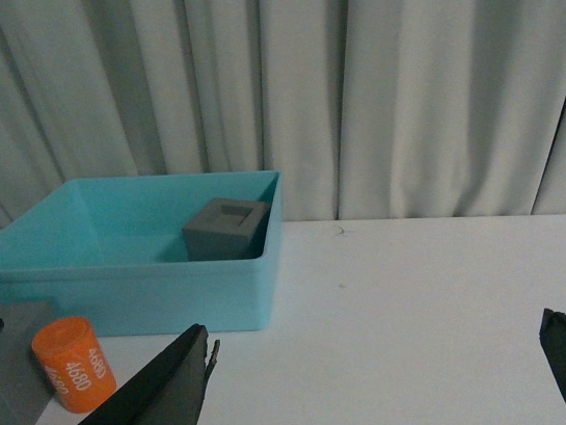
Input: Tell me how much farther the gripper must advance to line up with the orange cylinder. I need it in millimetres. A rough figure will do.
Output: That'd be 176 millimeters.
Input: How far must I translate sideways so my jaws align with the orange cylinder (millimetres)? A rough figure will do.
Output: Roughly 228 millimeters to the left for the orange cylinder.
